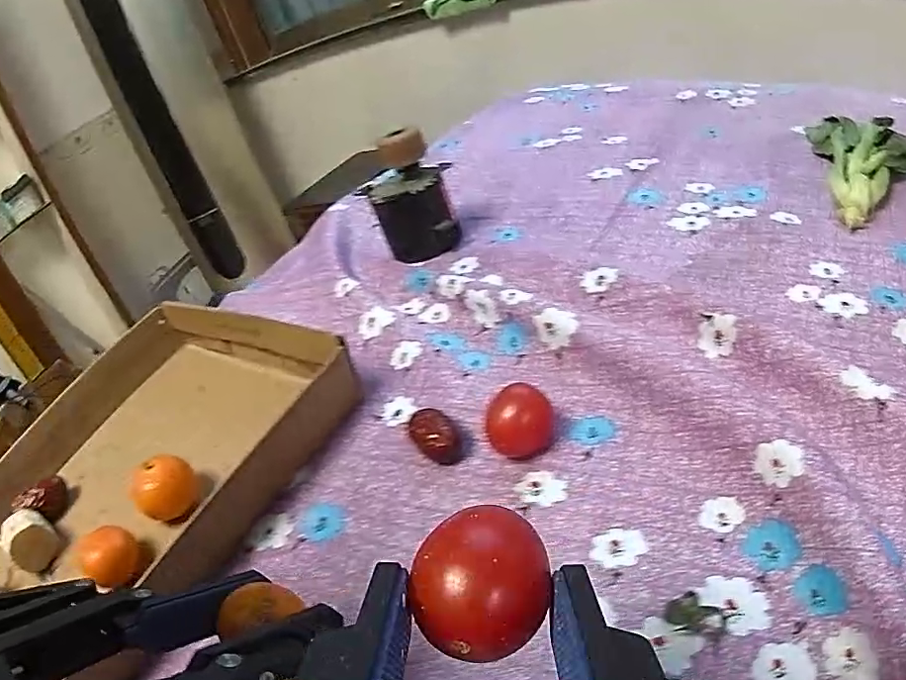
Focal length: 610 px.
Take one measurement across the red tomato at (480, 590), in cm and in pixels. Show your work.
Actual size ≈ 3.2 cm
Endpoints: (480, 505), (480, 663)
Size in the image = 663 - 505 = 158 px
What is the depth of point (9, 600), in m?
0.154
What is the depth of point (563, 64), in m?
1.254
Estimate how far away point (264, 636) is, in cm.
16.1
